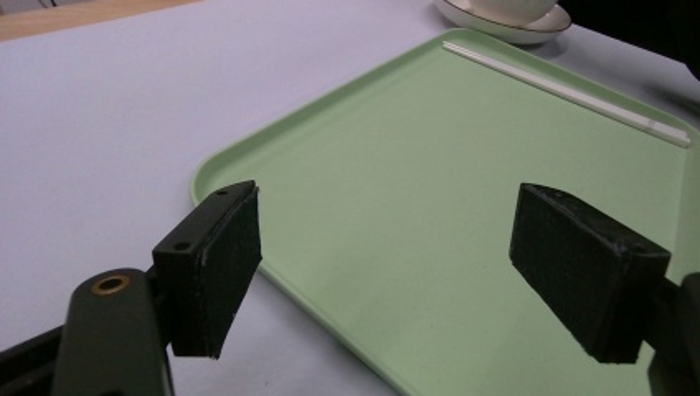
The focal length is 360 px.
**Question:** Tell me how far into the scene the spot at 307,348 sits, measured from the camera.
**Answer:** Around 0.165 m.

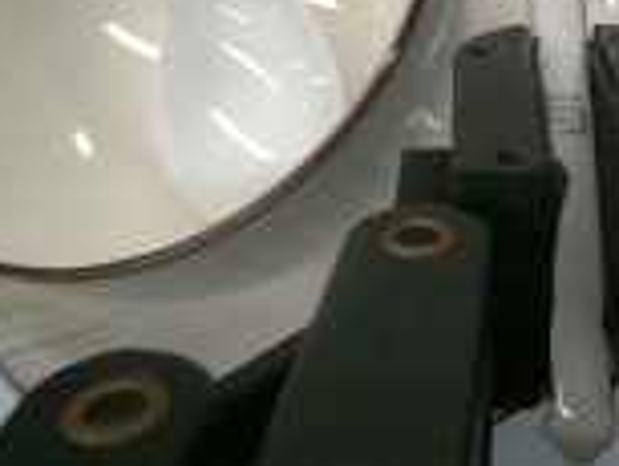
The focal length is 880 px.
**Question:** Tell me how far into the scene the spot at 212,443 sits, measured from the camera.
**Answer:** Around 0.065 m.

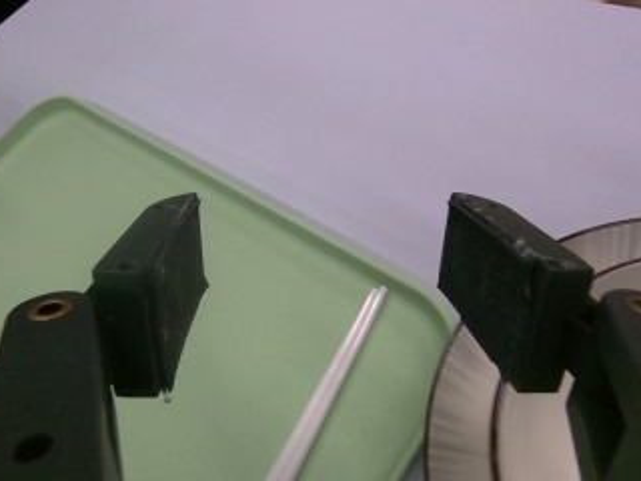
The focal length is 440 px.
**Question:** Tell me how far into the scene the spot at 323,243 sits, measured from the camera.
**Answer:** Around 0.222 m.

